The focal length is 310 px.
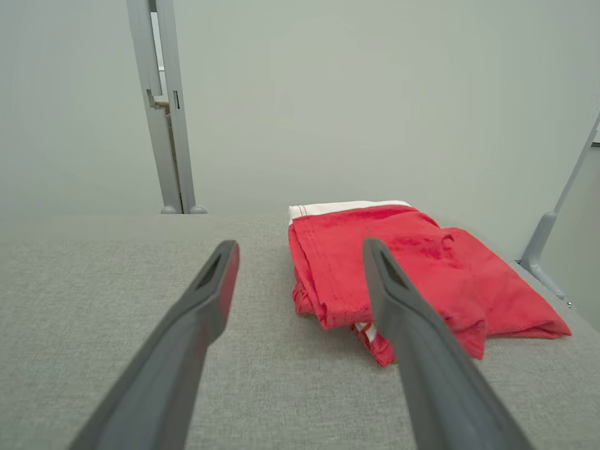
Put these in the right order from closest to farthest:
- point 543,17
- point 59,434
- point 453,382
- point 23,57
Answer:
point 453,382
point 59,434
point 23,57
point 543,17

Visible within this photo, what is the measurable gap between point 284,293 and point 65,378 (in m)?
0.182

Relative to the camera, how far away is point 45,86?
0.585 metres

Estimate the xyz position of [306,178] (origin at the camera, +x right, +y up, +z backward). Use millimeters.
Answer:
(16, 112, -744)

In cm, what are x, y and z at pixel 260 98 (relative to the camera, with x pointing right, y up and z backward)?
(-8.2, 26.6, -64.4)

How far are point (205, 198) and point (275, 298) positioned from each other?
514 millimetres

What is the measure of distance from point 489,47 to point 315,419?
0.760m

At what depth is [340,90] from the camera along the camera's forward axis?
652 millimetres

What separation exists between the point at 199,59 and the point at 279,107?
7.17 inches

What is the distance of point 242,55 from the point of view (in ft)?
1.972

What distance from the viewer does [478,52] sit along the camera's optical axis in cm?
64.1

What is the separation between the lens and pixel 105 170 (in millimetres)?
683

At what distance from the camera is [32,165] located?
2.165ft

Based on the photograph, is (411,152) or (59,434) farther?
(411,152)

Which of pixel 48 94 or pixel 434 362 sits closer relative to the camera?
pixel 434 362

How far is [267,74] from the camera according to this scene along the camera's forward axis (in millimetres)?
622

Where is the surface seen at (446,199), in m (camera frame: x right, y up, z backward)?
(0.378, 0.065, -0.810)

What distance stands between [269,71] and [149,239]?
1.416ft

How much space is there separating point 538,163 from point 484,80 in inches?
10.98

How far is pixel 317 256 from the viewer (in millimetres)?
268

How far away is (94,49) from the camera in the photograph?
0.564 meters

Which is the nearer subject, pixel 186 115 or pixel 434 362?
pixel 434 362

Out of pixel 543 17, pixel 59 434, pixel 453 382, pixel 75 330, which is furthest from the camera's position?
pixel 543 17
